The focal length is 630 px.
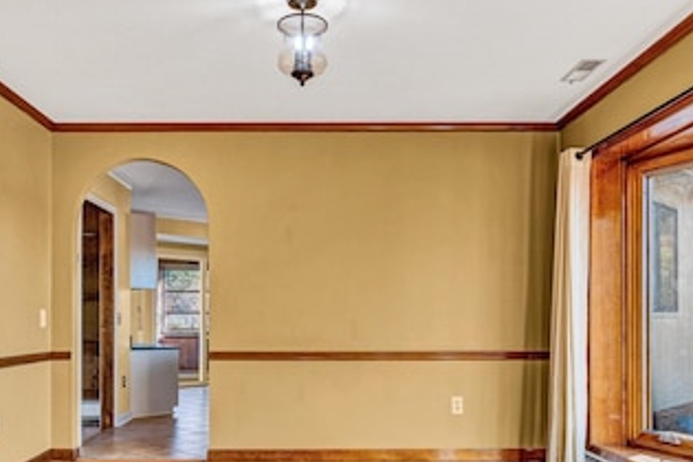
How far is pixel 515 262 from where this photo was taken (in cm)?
446

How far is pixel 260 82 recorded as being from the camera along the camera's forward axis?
369cm

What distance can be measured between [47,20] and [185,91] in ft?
3.26

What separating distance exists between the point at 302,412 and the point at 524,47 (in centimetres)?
260

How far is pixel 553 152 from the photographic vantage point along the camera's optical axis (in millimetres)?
4578

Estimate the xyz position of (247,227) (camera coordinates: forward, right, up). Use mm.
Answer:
(4388, -698, 6)

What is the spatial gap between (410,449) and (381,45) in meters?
2.60

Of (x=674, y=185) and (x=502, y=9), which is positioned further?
(x=674, y=185)

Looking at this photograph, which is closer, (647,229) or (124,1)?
(124,1)

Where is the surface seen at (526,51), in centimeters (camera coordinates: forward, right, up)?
(337, 88, 87)

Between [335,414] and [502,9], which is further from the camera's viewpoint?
[335,414]

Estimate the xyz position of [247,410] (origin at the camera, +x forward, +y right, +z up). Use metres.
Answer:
(4.20, -0.69, -1.25)

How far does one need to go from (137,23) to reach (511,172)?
8.77 feet

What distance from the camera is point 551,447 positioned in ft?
13.0

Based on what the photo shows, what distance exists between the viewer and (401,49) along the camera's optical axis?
329cm

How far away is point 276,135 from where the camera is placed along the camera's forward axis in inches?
176

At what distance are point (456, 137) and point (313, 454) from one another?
240 cm

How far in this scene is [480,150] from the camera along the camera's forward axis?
14.9 ft

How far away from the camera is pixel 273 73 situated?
3.56 m

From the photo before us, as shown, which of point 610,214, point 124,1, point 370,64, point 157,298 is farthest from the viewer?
point 157,298

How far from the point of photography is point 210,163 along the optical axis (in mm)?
4418

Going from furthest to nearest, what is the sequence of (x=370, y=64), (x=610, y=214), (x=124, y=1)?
1. (x=610, y=214)
2. (x=370, y=64)
3. (x=124, y=1)

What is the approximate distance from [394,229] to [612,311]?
148 cm
